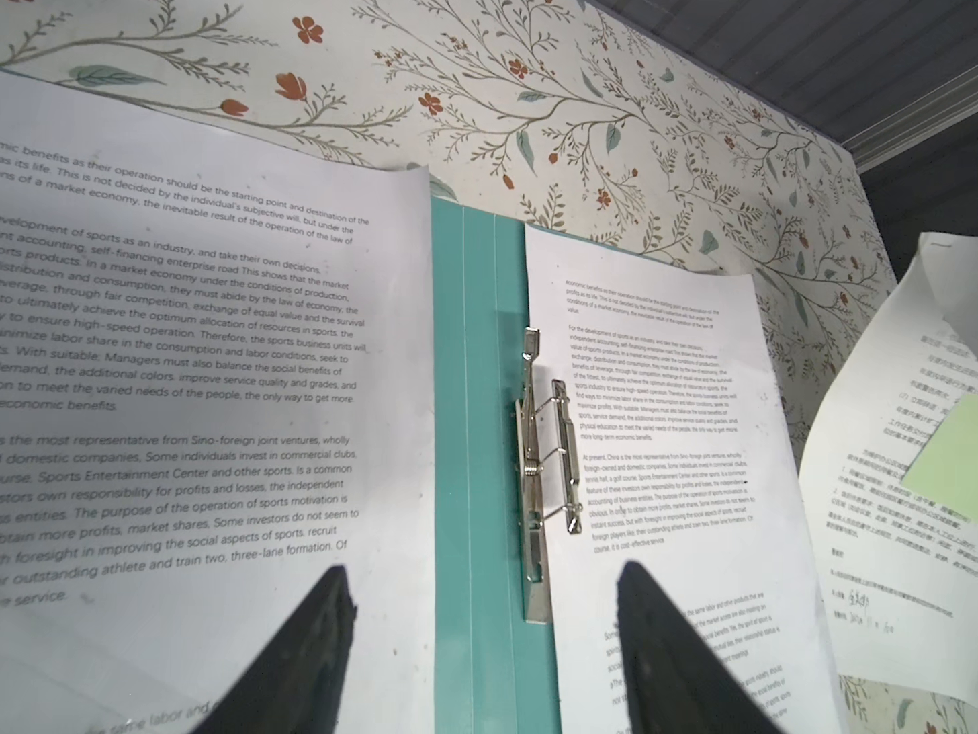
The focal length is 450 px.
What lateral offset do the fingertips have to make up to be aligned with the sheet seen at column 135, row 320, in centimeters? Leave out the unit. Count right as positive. -12.9
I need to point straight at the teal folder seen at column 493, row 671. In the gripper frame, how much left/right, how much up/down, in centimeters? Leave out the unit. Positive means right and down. 0.6, 12.4
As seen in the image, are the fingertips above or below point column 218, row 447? below
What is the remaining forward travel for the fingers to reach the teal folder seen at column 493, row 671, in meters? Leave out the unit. 0.053
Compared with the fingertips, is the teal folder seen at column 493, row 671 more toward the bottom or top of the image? bottom
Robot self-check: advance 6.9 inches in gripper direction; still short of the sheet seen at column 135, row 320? no
